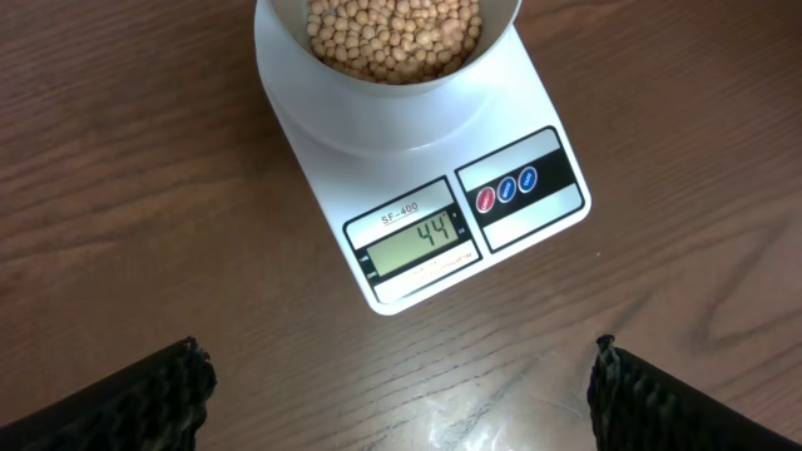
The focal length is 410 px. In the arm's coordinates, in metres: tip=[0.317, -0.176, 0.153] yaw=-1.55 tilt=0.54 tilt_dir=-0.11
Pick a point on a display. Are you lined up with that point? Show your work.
Display: at (430, 233)
Spot straight below the gripper: (383, 303)
Gap right in the picture ~ 0.027 m
Gap up in the picture ~ 0.041 m
Picture right, in the arm's axes = (cos(yaw), sin(yaw)) = (cos(-1.55), sin(-1.55)) = (0.021, -1.000)
Picture up, in the arm's axes = (-sin(yaw), cos(yaw)) = (1.000, 0.021)
Move = gap right * picture right + gap up * picture up = 0.027 * (0.021, -1.000) + 0.041 * (1.000, 0.021) = (0.042, -0.026) m
New position = tip + move = (0.317, -0.176) + (0.042, -0.026) = (0.359, -0.202) m
Distance to move = sqrt(0.042**2 + (-0.026)**2) = 0.049 m
Lined up (within 0.02 m)? 0.049 >= 0.02, so no
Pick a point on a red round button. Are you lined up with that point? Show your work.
Red round button: at (485, 198)
Spot straight below the gripper: (383, 303)
Gap right in the picture ~ 0.059 m
Gap up in the picture ~ 0.063 m
Picture right, in the arm's axes = (cos(yaw), sin(yaw)) = (cos(-1.55), sin(-1.55)) = (0.021, -1.000)
Picture up, in the arm's axes = (-sin(yaw), cos(yaw)) = (1.000, 0.021)
Move = gap right * picture right + gap up * picture up = 0.059 * (0.021, -1.000) + 0.063 * (1.000, 0.021) = (0.064, -0.058) m
New position = tip + move = (0.317, -0.176) + (0.064, -0.058) = (0.381, -0.234) m
Distance to move = sqrt(0.064**2 + (-0.058)**2) = 0.086 m
Lined up (within 0.02 m)? 0.086 >= 0.02, so no
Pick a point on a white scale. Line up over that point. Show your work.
White scale: at (441, 168)
Spot straight below the gripper: (383, 303)
Gap right in the picture ~ 0.033 m
Gap up in the picture ~ 0.079 m
Picture right, in the arm's axes = (cos(yaw), sin(yaw)) = (cos(-1.55), sin(-1.55)) = (0.021, -1.000)
Picture up, in the arm's axes = (-sin(yaw), cos(yaw)) = (1.000, 0.021)
Move = gap right * picture right + gap up * picture up = 0.033 * (0.021, -1.000) + 0.079 * (1.000, 0.021) = (0.080, -0.031) m
New position = tip + move = (0.317, -0.176) + (0.080, -0.031) = (0.397, -0.207) m
Distance to move = sqrt(0.080**2 + (-0.031)**2) = 0.086 m
Lined up already (within 0.02 m)? 0.086 >= 0.02, so no
